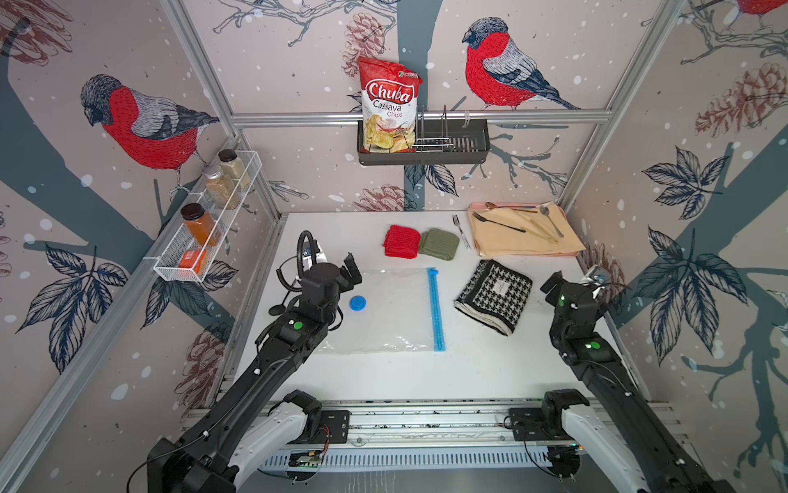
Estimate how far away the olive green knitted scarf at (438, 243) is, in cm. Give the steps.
True size ≈ 13.8 cm
Edges: (420, 238), (457, 248)
Apparent size = sqrt((457 - 420)^2 + (248 - 238)^2) = 38 px
Focal length ≈ 300 px
Distance = focal length * true size / apparent size = 300 * 13.8 / 38 = 108.9 cm
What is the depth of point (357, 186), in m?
1.204
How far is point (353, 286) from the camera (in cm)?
70.0
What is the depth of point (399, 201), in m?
1.264
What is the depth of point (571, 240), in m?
1.127
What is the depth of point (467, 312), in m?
0.930
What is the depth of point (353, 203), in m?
1.264
